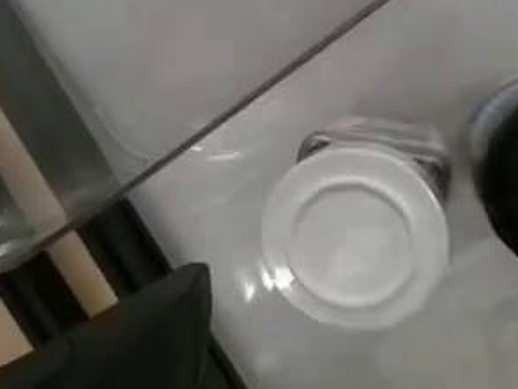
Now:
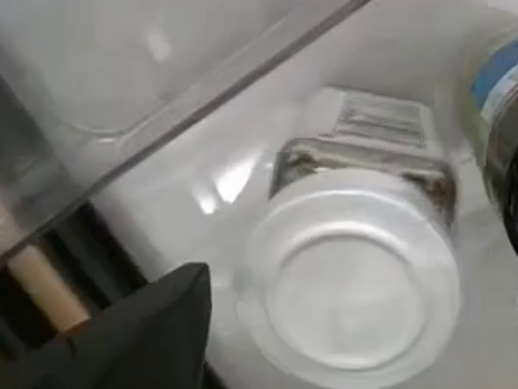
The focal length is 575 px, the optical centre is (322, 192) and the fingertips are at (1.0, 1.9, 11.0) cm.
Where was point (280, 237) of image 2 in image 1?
[296, 192]
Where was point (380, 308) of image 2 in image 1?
[380, 251]
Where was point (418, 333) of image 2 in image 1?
[410, 270]
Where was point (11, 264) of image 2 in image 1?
[52, 251]
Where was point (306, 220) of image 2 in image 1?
[318, 174]
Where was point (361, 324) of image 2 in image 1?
[363, 265]
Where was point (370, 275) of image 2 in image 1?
[370, 221]
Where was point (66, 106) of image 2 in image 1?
[123, 129]
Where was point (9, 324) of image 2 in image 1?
[47, 307]
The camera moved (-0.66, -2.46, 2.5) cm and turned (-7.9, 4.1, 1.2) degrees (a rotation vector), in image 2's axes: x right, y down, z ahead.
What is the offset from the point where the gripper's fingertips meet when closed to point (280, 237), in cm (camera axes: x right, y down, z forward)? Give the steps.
Same point in image 1: (296, 192)
Lens distortion: small
Without the rotation = (296, 192) rotated by (7.9, -4.1, -1.2) degrees = (253, 113)
Shift in y = 113 - 237 = -124 px
Pixels from centre = 113 - 192 = -79 px
Depth = (focal length × move down - pixels from centre × move ahead) / shift = (575 × (-2.46) - (-79) × 2.5) / (-124) = (-1414.5 - (-197.5)) / (-124) = -1217 / (-124) = 9.8 cm
Right of the camera = (x - centre x) × depth / focal length = (280 - 322) × 9.8 / 575 = -0.7 cm
Down from the camera = (y - centre y) × depth / focal length = (237 - 192) × 9.8 / 575 = 0.8 cm
From the fingertips = (right, down, depth) - fingertips = (-0.7, 0.8, 9.8) - (1.0, 1.9, 11.0) = (-1.7, -1.1, -1.2) cm
Between the fingers? maybe
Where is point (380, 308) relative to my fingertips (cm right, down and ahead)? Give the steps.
Same point in image 1: (380, 251)
Lens distortion: small
Without the rotation = (380, 251) rotated by (7.9, -4.1, -1.2) degrees = (339, 171)
Shift in y = 171 - 308 = -137 px
Pixels from centre = 171 - 192 = -21 px
Depth = (focal length × move down - pixels from centre × move ahead) / shift = (575 × (-2.46) - (-21) × 2.5) / (-137) = (-1414.5 - (-52.5)) / (-137) = -1362 / (-137) = 9.9 cm
Right of the camera = (x - centre x) × depth / focal length = (380 - 322) × 9.9 / 575 = 1.0 cm
Down from the camera = (y - centre y) × depth / focal length = (308 - 192) × 9.9 / 575 = 2.0 cm
From the fingertips = (right, down, depth) - fingertips = (1.0, 2.0, 9.9) - (1.0, 1.9, 11.0) = (0.0, 0.1, -1.1) cm
Between the fingers? yes
